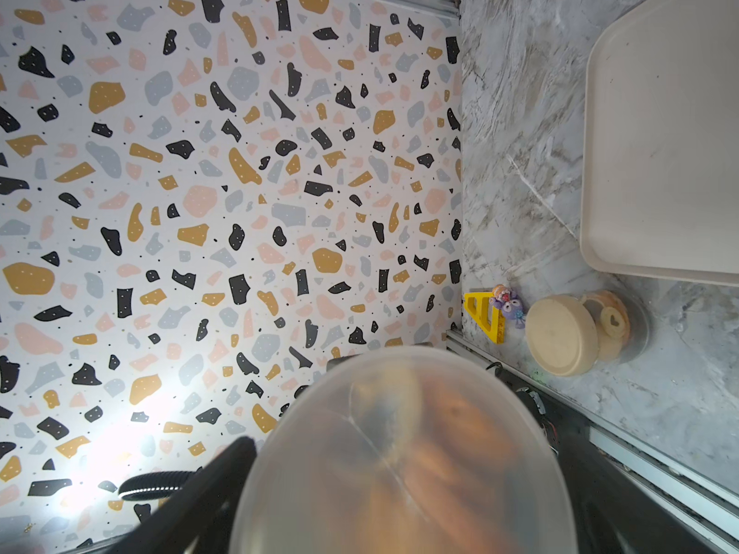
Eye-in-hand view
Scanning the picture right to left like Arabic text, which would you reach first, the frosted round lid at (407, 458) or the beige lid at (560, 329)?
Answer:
the beige lid
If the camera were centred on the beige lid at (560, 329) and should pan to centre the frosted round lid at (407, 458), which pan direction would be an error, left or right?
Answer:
right
